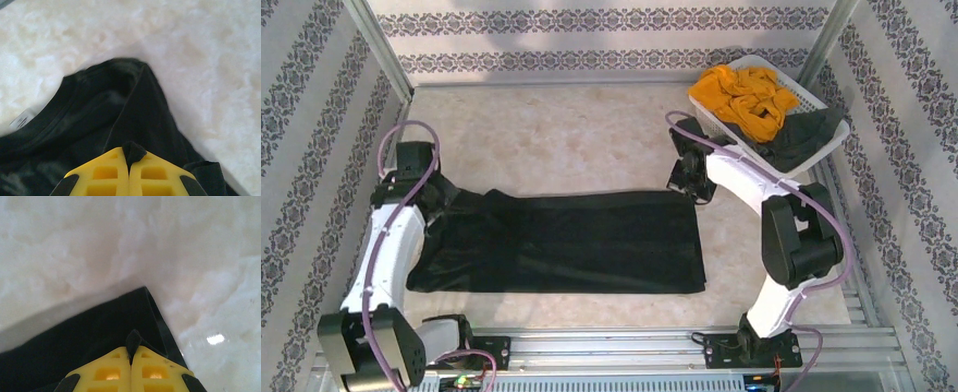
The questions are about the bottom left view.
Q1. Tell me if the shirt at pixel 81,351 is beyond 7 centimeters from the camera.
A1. Yes

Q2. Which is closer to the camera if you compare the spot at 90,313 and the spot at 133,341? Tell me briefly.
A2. The spot at 133,341, I think.

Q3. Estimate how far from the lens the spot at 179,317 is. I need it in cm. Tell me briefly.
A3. Looks like 14.3 centimeters.

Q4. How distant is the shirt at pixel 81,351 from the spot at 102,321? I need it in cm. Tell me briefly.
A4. Close to 3.8 centimeters.

